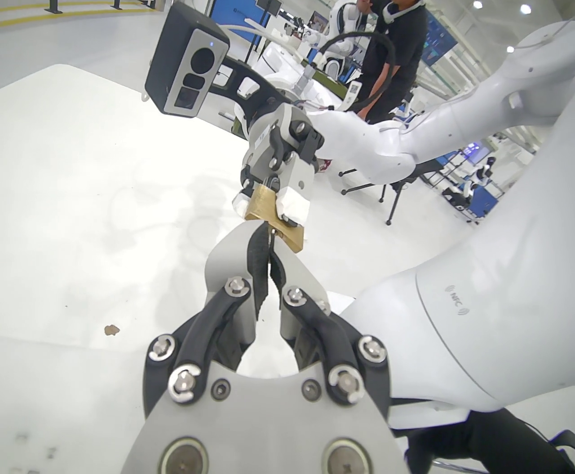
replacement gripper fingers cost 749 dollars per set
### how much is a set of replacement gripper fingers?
749 dollars

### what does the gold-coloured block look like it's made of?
it looks like it's made of brass or a similar metal.

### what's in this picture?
a robot gripper reaches toward a small gold-coloured block held by another robot arm, over a white table in a big bright room with a person in the background.

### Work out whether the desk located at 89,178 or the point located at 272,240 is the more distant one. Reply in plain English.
Given the desk located at 89,178 and the point located at 272,240, the farther one from the lens is the desk.

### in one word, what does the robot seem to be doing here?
manipulation

